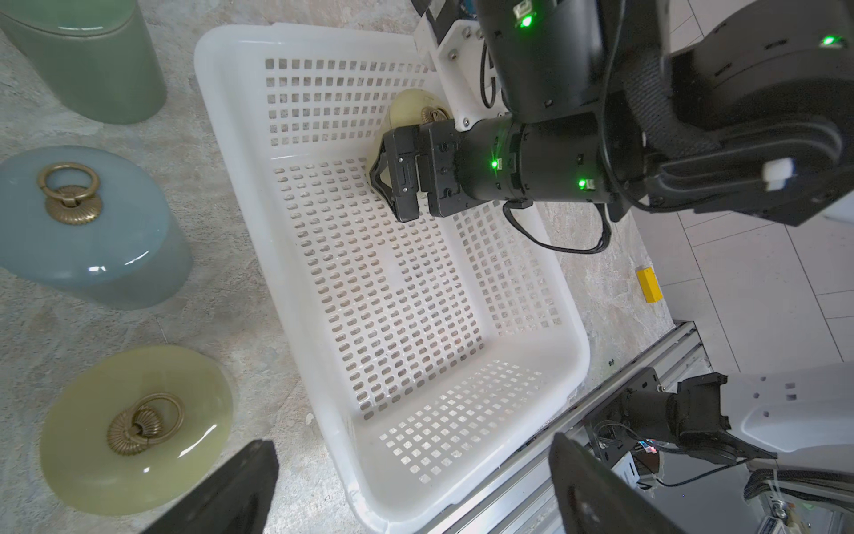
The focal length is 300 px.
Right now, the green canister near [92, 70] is 0.312 m from the gripper tips.
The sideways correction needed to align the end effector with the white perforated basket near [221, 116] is 0.128 m to the left.
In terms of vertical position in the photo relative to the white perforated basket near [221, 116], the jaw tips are further down.
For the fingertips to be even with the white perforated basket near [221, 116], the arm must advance 0.156 m.
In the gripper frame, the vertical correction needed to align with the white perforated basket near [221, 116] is 0.087 m up.
